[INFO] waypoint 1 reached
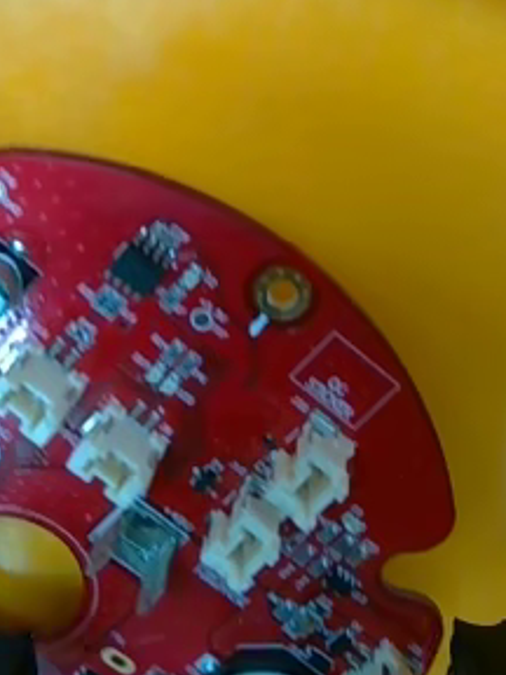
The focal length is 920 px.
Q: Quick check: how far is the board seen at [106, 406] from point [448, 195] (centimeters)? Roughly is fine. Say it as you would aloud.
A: Five centimetres.
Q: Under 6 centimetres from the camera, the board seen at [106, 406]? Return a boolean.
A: False
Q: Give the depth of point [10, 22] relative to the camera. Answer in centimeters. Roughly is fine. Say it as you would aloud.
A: Ten centimetres.
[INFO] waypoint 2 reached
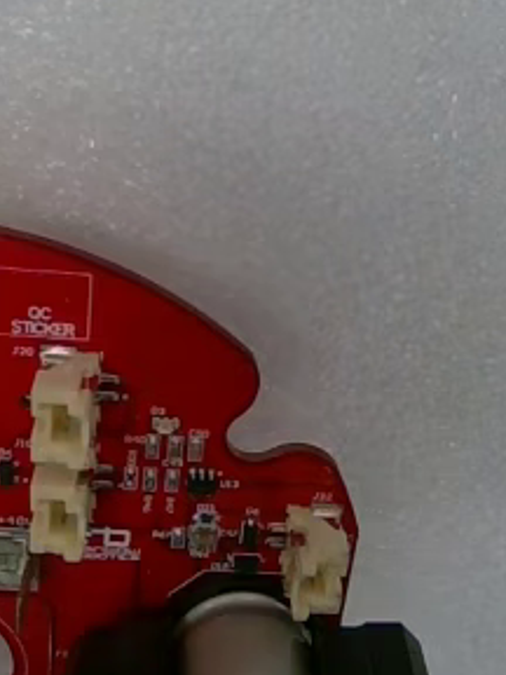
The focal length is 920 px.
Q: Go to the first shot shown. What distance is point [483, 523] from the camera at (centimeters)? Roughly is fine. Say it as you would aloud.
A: Twelve centimetres.
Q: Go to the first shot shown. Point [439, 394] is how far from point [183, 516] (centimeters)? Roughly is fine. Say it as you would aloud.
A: Three centimetres.
